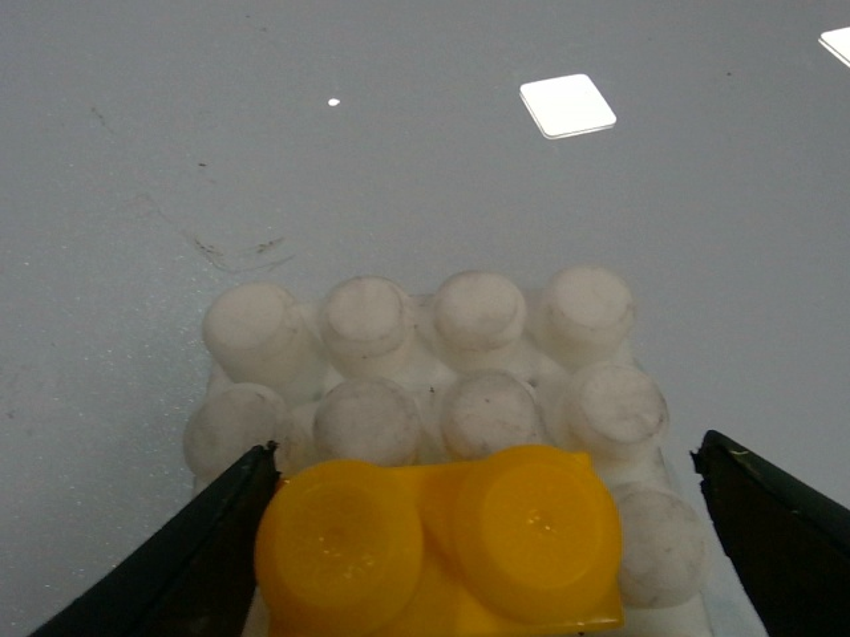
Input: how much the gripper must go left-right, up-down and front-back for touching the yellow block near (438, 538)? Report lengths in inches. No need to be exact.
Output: It needs 0 inches to the left, 0 inches down and 1 inch back.
